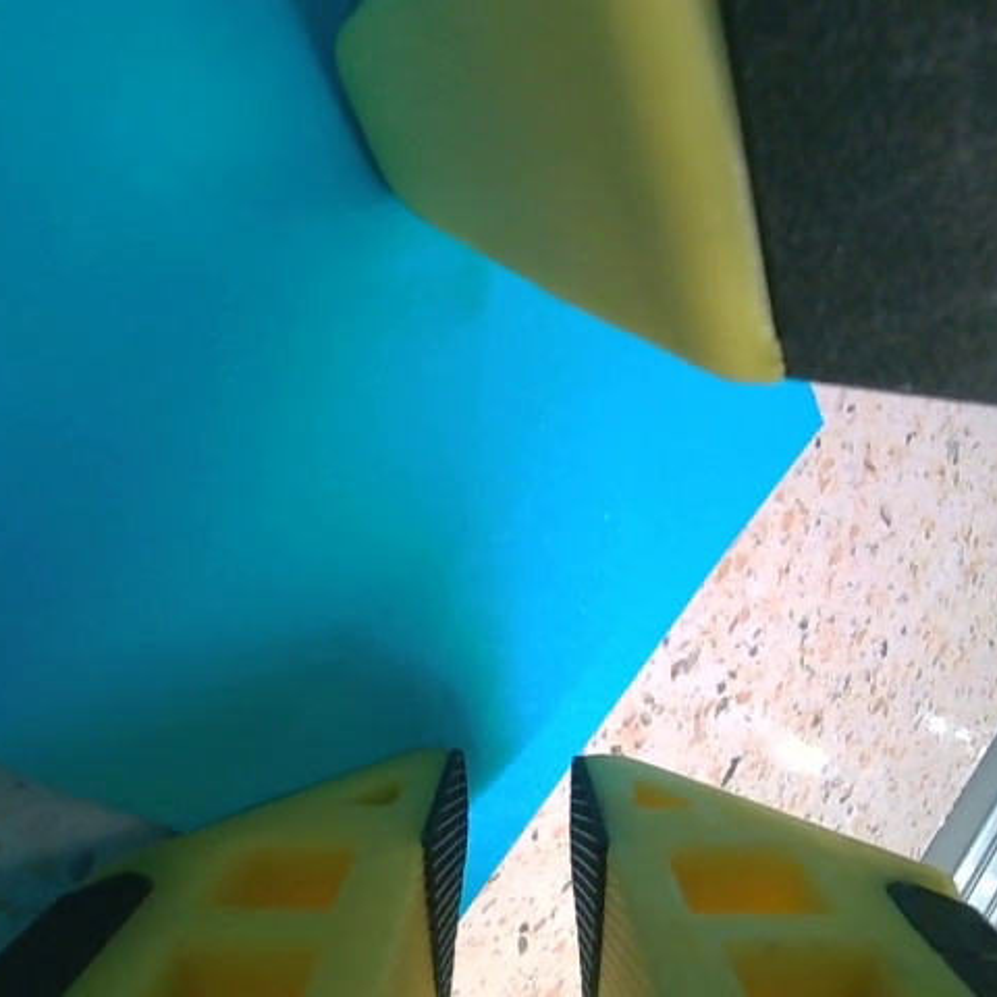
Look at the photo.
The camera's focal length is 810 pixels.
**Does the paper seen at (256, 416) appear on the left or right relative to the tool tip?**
Pretty sure it's left.

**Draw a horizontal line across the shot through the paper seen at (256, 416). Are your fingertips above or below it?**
The fingertips appear below the paper seen at (256, 416) in the shot.

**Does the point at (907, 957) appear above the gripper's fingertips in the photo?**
No.

